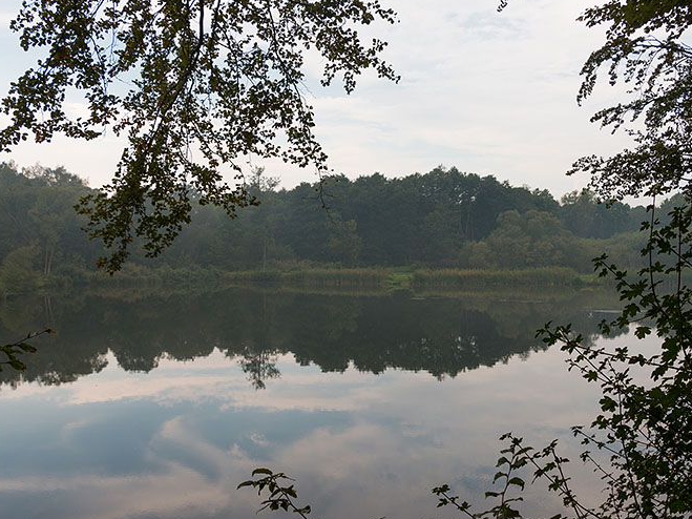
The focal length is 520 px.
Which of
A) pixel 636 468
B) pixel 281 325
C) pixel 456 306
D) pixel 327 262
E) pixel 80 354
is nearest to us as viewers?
pixel 636 468

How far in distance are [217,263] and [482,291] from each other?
93.9ft

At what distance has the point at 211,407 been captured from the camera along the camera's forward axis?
10360mm

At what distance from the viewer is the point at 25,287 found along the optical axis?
36.2 metres

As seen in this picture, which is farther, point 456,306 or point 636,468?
point 456,306

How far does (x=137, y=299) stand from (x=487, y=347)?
23892 mm

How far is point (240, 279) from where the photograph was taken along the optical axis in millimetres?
52171

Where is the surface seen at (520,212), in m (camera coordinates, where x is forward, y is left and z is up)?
(67.70, -22.82, 6.10)

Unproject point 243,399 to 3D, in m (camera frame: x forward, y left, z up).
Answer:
(10.82, 2.12, -2.90)

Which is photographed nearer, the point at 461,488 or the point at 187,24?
the point at 187,24

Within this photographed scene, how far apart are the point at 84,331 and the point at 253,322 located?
258 inches

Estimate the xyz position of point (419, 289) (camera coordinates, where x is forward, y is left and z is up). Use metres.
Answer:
(41.46, -5.89, -2.40)

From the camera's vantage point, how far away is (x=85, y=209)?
3481 mm

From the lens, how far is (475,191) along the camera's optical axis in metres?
67.3

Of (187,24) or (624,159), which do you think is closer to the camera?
(187,24)

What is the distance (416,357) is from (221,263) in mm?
42420

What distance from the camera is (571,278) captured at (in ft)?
142

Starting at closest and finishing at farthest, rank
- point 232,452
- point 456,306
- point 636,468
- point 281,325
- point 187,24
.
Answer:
1. point 636,468
2. point 187,24
3. point 232,452
4. point 281,325
5. point 456,306

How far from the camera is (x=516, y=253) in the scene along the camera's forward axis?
5137 cm

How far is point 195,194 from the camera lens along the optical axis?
73.5m

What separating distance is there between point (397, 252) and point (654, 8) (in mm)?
56281

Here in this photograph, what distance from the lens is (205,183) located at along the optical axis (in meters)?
3.93

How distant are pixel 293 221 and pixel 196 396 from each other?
5146 centimetres
